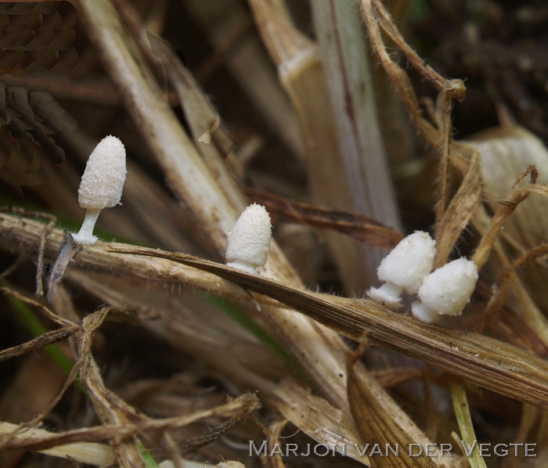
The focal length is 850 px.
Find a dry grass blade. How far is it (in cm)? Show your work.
Position in the image: (142, 429)
Opposite edges: (10, 448), (259, 405)
Size in the image = sqrt((259 - 10)^2 + (448 - 405)^2) = 253 px
Real size ≈ 1.9 cm
Depth = focal length * real size / size in the image = 850 * 1.9 / 253 = 6.4 cm
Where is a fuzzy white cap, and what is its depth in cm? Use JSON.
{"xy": [404, 268], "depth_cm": 7.1}
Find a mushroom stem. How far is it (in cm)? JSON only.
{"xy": [88, 228], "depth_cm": 7.6}
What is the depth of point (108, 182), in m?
0.071
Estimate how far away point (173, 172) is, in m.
0.088
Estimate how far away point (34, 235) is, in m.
0.079
